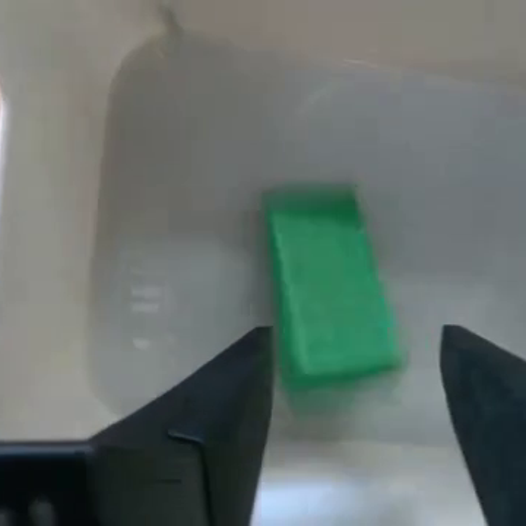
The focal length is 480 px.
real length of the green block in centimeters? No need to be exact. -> 6 cm
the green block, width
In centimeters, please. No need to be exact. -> 3 cm
